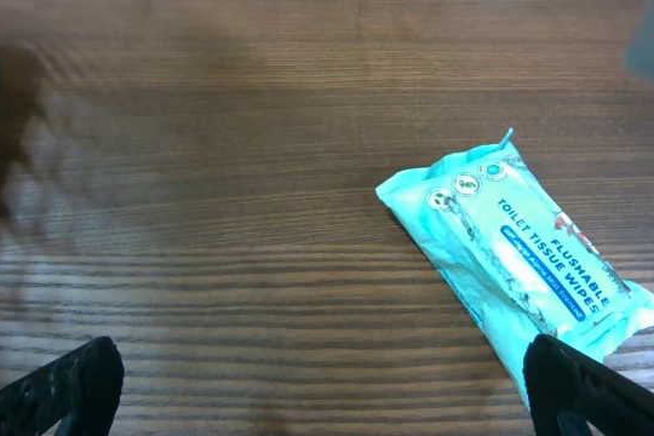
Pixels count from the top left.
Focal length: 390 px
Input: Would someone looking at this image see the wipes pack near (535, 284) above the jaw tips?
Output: Yes
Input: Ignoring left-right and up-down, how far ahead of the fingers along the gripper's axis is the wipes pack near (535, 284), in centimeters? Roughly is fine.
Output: 7 cm
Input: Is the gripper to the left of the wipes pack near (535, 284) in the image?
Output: Yes
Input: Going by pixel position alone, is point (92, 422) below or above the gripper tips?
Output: Below
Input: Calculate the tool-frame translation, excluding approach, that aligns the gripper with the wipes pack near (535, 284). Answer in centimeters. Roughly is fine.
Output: Right by 9 cm and down by 3 cm
